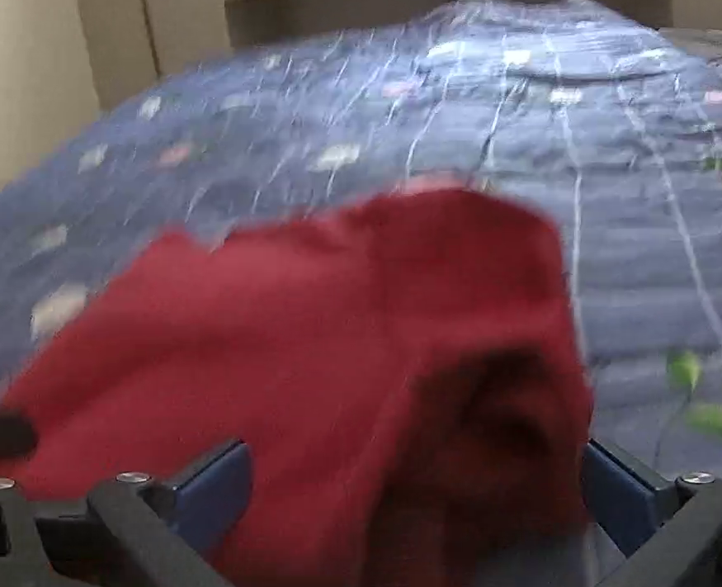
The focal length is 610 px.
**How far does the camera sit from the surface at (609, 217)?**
Looks like 367 millimeters.

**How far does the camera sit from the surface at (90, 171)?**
Looks like 702 millimeters.

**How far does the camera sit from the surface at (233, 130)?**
Looks like 734 millimeters.

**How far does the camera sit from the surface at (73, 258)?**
Looks like 474 millimeters.

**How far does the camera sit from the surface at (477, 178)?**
Looks like 452 millimeters.

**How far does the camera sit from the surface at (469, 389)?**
Looks like 167 millimeters.

